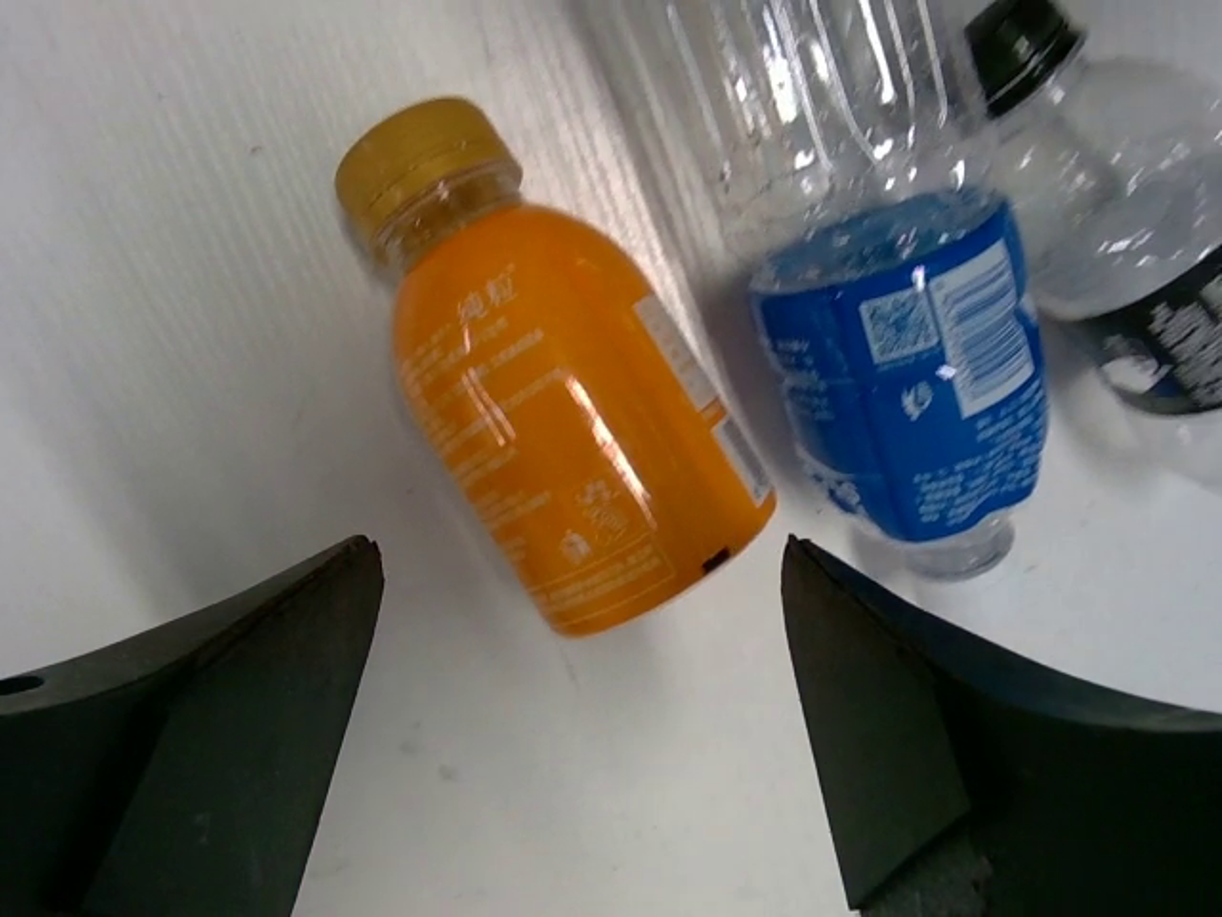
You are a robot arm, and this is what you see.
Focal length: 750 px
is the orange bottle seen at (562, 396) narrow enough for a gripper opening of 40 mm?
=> no
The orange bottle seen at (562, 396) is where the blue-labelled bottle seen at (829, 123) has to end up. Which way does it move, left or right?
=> left
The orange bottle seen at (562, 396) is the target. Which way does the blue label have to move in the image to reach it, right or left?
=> left
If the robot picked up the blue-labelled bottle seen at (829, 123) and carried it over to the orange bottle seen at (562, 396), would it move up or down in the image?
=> down
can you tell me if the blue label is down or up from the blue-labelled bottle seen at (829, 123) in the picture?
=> down
